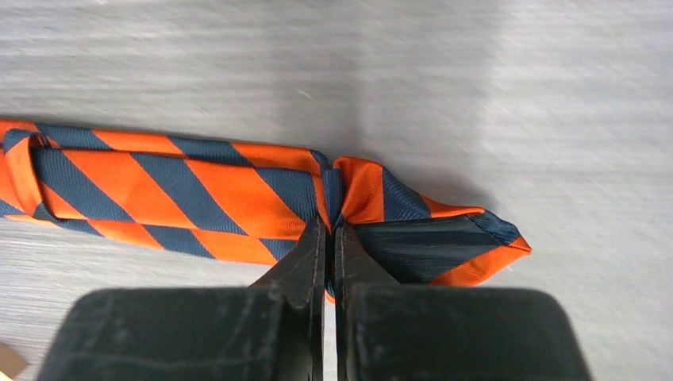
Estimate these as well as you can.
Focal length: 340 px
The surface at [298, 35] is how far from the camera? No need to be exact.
5 in.
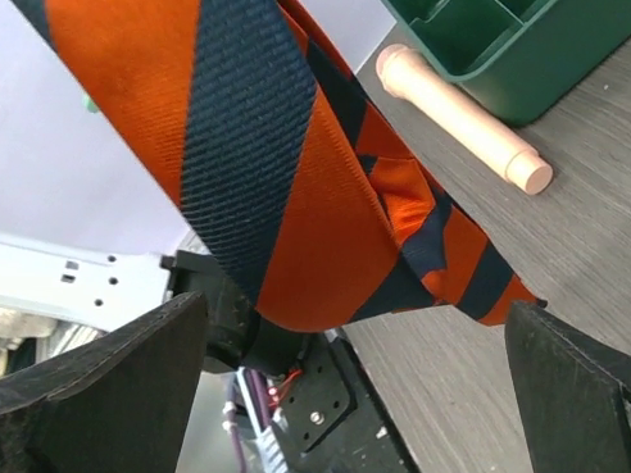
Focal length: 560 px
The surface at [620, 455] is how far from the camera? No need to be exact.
3 in.
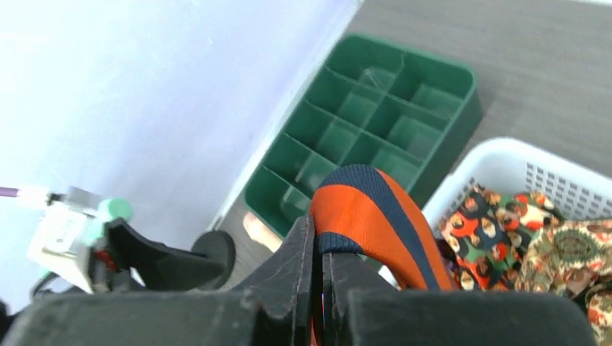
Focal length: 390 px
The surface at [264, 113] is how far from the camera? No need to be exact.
31 in.
